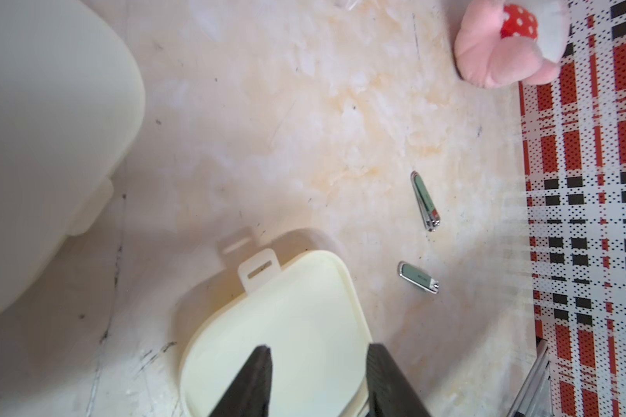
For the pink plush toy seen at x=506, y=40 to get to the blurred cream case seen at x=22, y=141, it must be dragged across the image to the left.
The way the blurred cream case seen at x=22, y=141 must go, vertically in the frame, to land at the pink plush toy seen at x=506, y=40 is up.
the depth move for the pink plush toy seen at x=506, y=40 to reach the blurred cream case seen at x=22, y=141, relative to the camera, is closer
